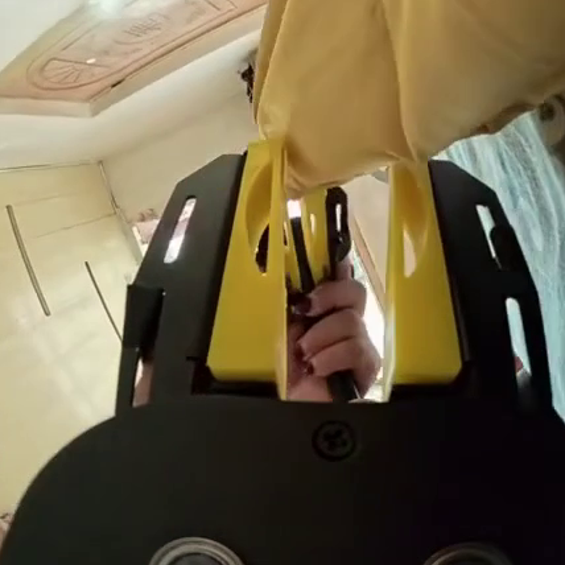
Depth-wise, the spot at x=119, y=57 or the spot at x=255, y=330: which comes first? Answer in a sentence.
Of the spot at x=119, y=57 and the spot at x=255, y=330, nearest the camera position is the spot at x=255, y=330.
Depth-wise, the spot at x=196, y=100 or the spot at x=112, y=293: which comes first? Answer in a sentence.
Of the spot at x=196, y=100 and the spot at x=112, y=293, nearest the camera position is the spot at x=196, y=100.
Depth-wise, the spot at x=37, y=197 or the spot at x=13, y=65: which comes first? Answer in a sentence.
Of the spot at x=37, y=197 and the spot at x=13, y=65, nearest the camera position is the spot at x=13, y=65.
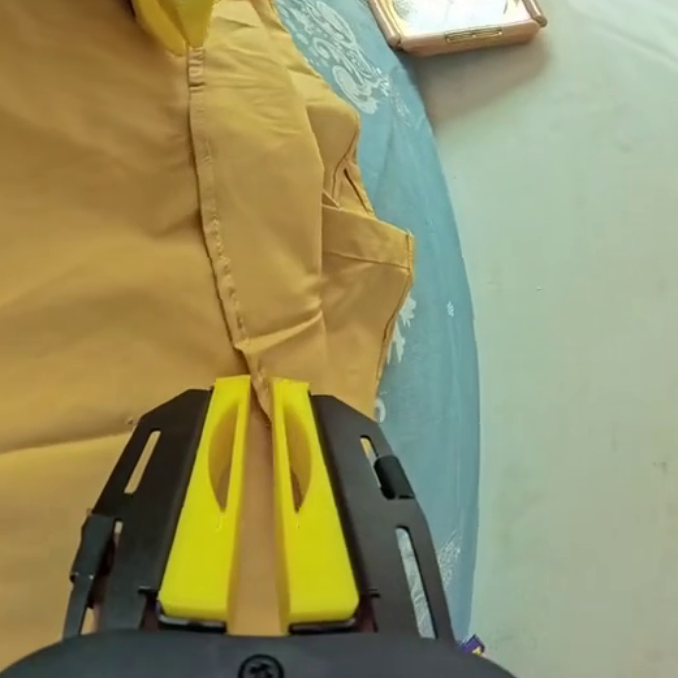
Depth-wise, the spot at x=505, y=600 or the spot at x=102, y=392: which comes first? Answer in a sentence.
Of the spot at x=505, y=600 and the spot at x=102, y=392, nearest the camera position is the spot at x=102, y=392.
Depth-wise, the spot at x=83, y=132 or the spot at x=510, y=607: which comes first? Answer in a sentence.
Of the spot at x=83, y=132 and the spot at x=510, y=607, nearest the camera position is the spot at x=83, y=132.
Depth-wise, the spot at x=162, y=216 or the spot at x=315, y=552: which comes first? Answer in a sentence.
Of the spot at x=162, y=216 and the spot at x=315, y=552, nearest the camera position is the spot at x=315, y=552.
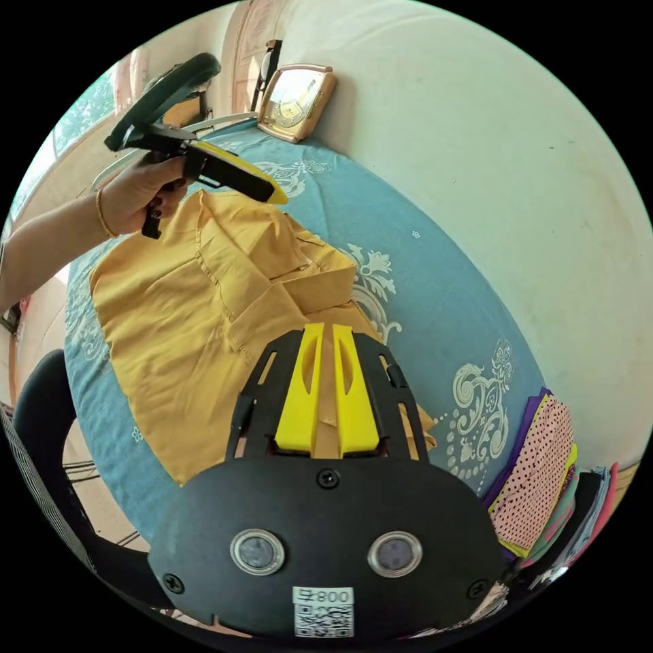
Depth-wise, the spot at x=334, y=499 or the spot at x=469, y=409: which comes first? Answer in a sentence.
Of the spot at x=334, y=499 and the spot at x=469, y=409, nearest the camera position is the spot at x=334, y=499.
Depth-wise, the spot at x=256, y=241 or the spot at x=401, y=324: which comes first? Answer in a sentence.
Of the spot at x=256, y=241 and the spot at x=401, y=324, nearest the camera position is the spot at x=256, y=241.
Depth-wise, the spot at x=444, y=258 or the spot at x=185, y=249: which comes first? Answer in a sentence.
Of the spot at x=444, y=258 and the spot at x=185, y=249, nearest the camera position is the spot at x=185, y=249.
